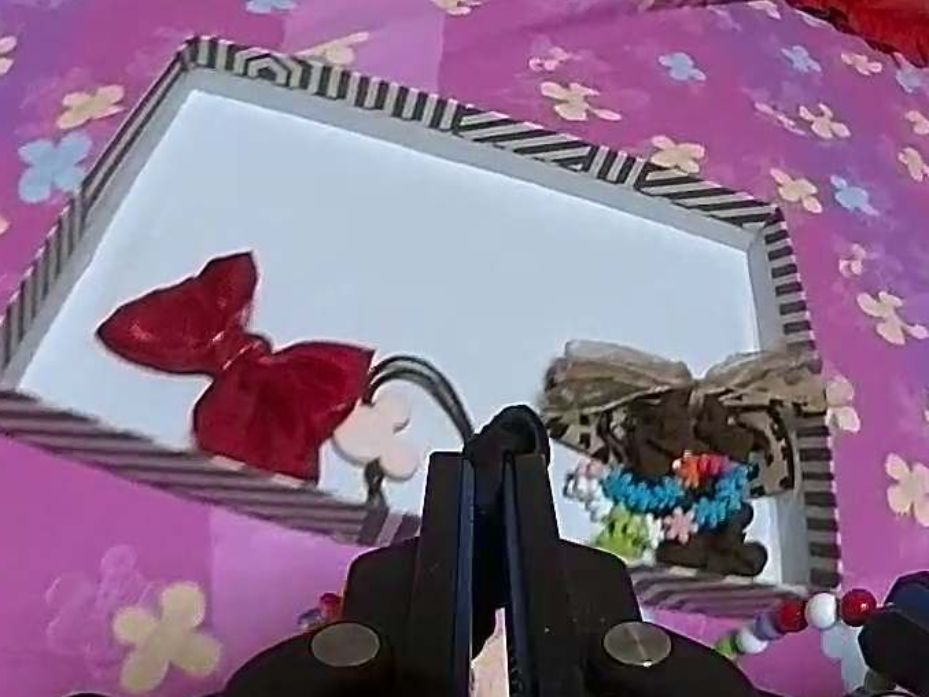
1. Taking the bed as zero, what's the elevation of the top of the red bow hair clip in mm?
30 millimetres
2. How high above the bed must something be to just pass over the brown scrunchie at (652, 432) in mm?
31 millimetres
